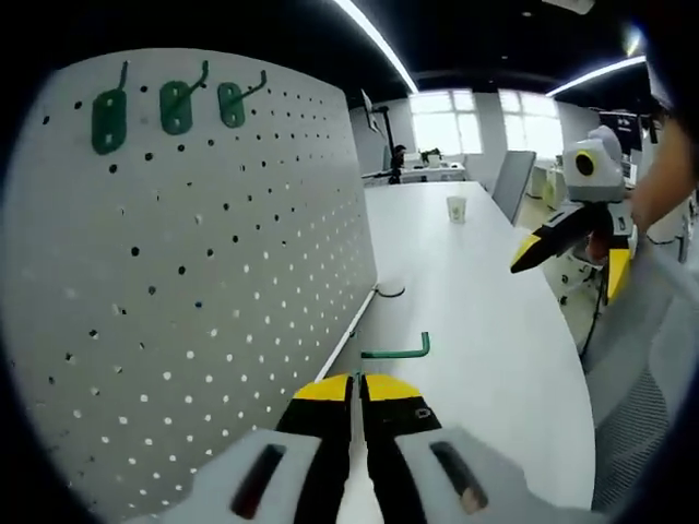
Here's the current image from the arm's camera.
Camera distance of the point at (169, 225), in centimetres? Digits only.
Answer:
10.9
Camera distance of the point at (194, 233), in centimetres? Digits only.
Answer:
12.7
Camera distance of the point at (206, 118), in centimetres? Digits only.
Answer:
11.7
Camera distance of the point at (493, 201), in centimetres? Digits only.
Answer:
92.8
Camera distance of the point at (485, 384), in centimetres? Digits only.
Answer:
21.2
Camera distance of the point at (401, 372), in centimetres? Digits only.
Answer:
26.4
